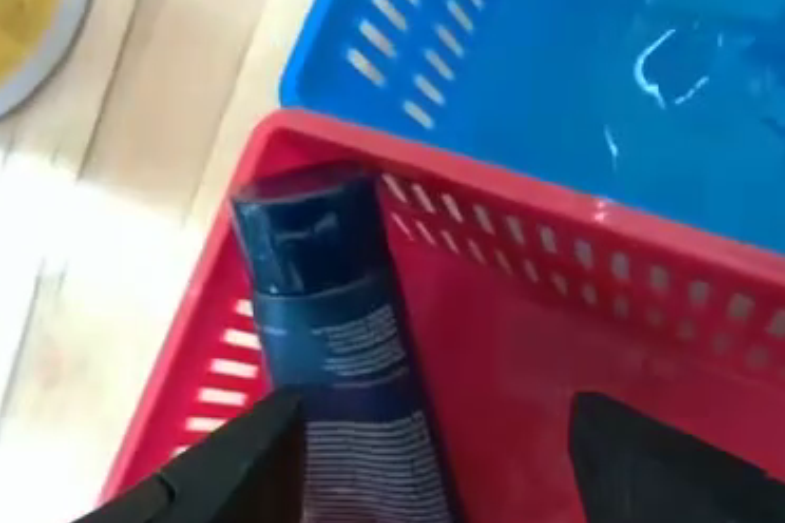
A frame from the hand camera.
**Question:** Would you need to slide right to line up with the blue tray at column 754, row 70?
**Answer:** yes

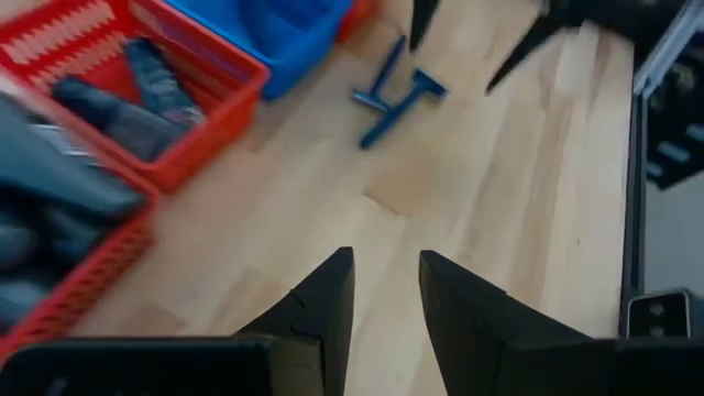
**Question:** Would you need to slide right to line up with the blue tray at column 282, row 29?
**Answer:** no

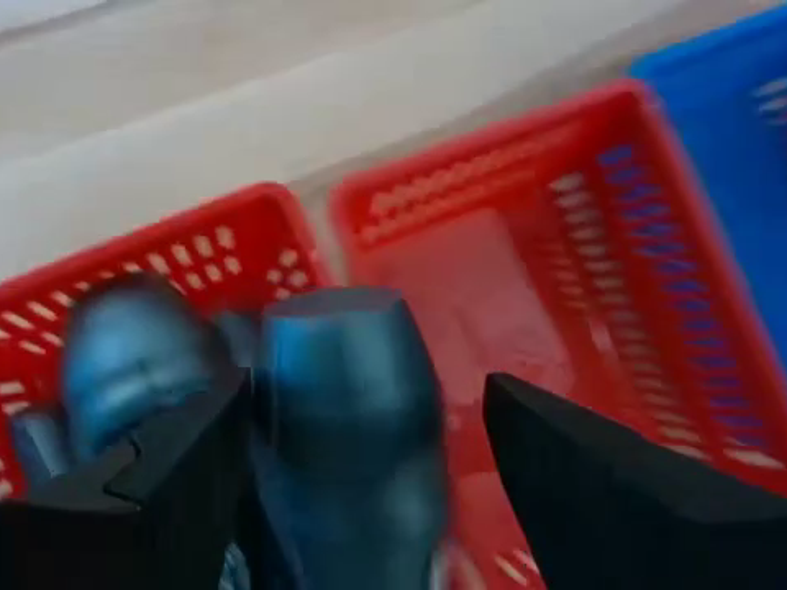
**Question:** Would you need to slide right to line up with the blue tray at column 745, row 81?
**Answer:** yes

